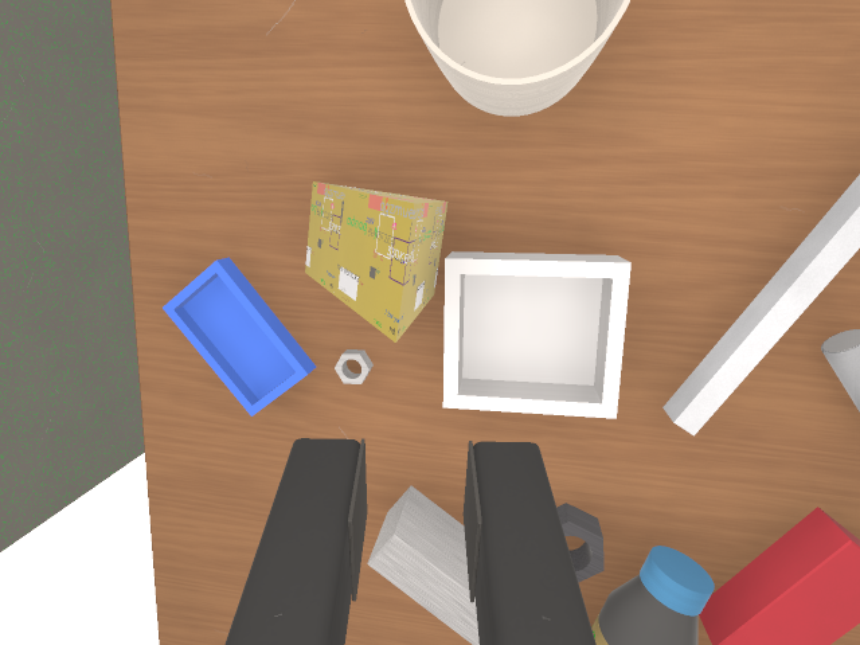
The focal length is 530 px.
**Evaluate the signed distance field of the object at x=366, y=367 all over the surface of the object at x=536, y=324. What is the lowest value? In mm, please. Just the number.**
40

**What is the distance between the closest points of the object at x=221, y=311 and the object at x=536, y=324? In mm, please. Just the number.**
72

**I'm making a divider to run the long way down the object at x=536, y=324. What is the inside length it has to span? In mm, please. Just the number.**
64

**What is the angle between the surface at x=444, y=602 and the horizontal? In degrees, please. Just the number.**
0

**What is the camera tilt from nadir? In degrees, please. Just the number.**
16

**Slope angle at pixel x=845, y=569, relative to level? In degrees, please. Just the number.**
0

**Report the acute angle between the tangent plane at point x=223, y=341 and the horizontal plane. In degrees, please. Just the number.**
1

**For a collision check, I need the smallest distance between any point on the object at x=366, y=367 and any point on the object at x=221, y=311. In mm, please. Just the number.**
13

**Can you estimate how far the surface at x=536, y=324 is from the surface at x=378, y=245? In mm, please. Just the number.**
99

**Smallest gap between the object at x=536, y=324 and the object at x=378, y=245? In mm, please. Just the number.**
6

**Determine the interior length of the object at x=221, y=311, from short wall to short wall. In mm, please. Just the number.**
64

